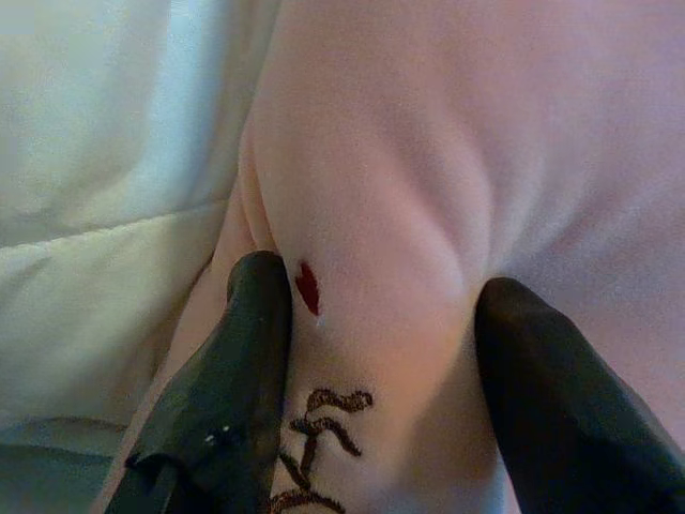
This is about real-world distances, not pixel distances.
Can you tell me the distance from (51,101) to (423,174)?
0.278 ft

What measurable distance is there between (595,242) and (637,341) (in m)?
0.027

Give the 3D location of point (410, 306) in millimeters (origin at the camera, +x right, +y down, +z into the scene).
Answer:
(11, 9, 78)

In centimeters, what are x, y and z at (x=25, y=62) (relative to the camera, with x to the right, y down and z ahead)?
(-6.8, -4.1, 9.3)

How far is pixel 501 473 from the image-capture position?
0.278ft

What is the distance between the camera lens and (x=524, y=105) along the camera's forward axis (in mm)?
75

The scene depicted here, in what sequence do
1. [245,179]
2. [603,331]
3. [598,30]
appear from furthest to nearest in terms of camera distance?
[245,179], [603,331], [598,30]

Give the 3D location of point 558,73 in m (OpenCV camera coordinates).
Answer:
(0.036, -0.031, 0.074)

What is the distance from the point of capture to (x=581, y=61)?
74 mm

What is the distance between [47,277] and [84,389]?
41 mm

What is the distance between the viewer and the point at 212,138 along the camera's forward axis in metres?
0.126

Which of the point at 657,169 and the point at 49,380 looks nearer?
the point at 657,169

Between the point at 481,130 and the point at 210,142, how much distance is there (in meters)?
0.082

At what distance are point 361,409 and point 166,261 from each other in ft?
0.260

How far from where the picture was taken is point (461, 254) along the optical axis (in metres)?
0.081

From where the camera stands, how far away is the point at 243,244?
0.120m

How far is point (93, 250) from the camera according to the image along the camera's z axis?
0.388 ft

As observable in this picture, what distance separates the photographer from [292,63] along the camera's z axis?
8.3 cm

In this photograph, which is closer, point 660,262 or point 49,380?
point 660,262

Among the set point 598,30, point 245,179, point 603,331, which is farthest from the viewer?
point 245,179

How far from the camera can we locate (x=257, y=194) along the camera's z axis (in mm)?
109

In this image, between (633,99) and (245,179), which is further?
(245,179)

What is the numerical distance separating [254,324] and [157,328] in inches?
3.06
